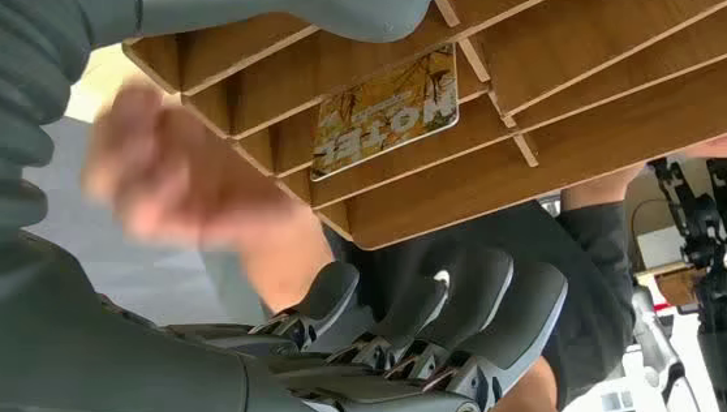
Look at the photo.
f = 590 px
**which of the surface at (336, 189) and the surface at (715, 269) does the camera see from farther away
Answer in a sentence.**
In this photo, of the surface at (336, 189) and the surface at (715, 269), the more distant one is the surface at (715, 269).

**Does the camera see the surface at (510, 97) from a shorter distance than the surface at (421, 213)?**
yep

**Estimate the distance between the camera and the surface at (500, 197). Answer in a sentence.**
The z-distance from the camera to the surface at (500, 197) is 0.258 meters.

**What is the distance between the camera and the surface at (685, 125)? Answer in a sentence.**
Relative to the camera, the surface at (685, 125) sits at a depth of 0.218 meters.

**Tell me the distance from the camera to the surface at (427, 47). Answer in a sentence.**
The depth at the surface at (427, 47) is 0.191 meters.

